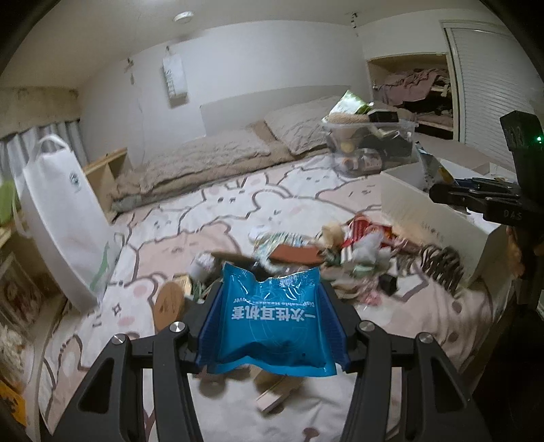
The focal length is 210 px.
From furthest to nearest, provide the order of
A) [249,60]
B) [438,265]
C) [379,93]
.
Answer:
1. [379,93]
2. [249,60]
3. [438,265]

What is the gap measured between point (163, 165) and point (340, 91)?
1365mm

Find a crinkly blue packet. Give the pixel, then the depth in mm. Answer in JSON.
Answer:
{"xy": [272, 320], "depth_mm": 97}

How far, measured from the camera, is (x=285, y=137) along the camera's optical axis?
1049mm

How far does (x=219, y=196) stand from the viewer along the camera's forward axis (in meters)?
0.778

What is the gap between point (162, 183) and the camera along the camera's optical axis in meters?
0.869

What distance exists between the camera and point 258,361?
3.45 inches

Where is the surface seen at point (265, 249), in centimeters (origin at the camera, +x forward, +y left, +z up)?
(43.9, 1.0, -3.3)

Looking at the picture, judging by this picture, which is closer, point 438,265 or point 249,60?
point 438,265

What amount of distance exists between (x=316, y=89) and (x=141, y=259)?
1510mm

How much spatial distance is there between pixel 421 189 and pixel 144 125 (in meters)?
1.498

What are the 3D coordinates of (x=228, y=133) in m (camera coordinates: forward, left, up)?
(1.096, 0.237, 0.577)

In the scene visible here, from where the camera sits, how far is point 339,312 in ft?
0.281

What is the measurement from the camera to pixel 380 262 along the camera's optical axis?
1.098ft

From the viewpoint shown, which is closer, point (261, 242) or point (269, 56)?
point (261, 242)

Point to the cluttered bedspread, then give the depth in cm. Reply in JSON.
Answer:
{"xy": [238, 204], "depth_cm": 69.3}

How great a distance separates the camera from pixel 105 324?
30.9cm

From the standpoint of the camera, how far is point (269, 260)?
1.295ft

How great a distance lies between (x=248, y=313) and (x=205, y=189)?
829 millimetres
